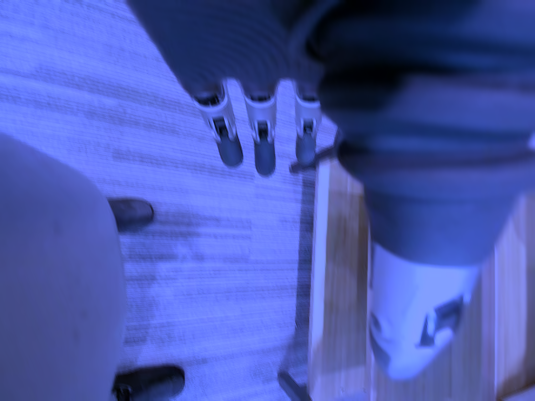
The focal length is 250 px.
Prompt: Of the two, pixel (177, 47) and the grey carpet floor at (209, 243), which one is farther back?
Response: the grey carpet floor at (209, 243)

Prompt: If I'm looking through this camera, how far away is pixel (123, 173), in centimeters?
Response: 50.2 centimeters

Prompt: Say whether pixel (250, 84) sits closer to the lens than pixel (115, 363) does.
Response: yes

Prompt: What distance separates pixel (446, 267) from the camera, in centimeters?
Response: 5.7 centimeters

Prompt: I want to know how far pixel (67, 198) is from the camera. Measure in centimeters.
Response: 14.2 centimeters

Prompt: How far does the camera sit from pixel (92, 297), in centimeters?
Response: 13.4 centimeters

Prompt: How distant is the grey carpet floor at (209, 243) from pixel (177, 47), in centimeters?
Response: 53.5 centimeters

